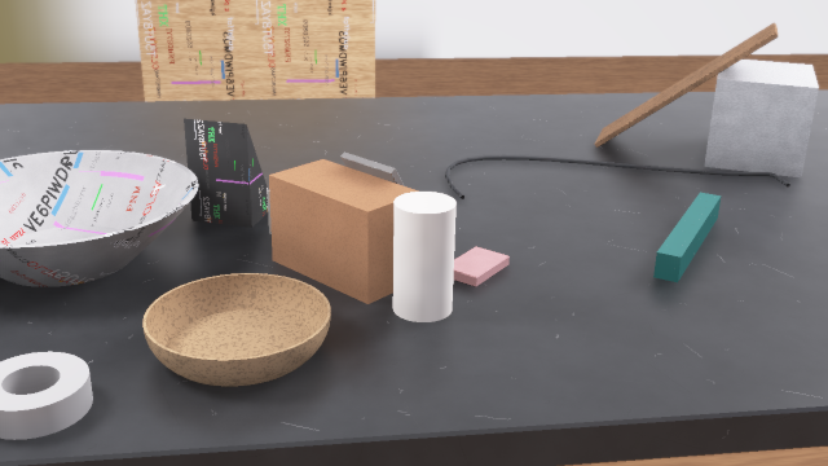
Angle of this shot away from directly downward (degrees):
67 deg
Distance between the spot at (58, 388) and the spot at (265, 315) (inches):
6.3 inches
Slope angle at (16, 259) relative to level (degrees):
48 deg
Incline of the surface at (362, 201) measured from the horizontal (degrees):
1 deg
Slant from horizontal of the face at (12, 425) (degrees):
90 deg
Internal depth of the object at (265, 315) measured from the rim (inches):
0.9 inches
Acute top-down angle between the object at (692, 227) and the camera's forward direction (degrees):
28 deg
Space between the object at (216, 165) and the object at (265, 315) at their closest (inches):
5.8 inches
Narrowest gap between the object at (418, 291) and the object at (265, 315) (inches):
2.1 inches
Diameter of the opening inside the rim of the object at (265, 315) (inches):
4.6 inches
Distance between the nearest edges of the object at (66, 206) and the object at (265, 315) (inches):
2.1 inches
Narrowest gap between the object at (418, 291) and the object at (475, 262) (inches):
1.2 inches
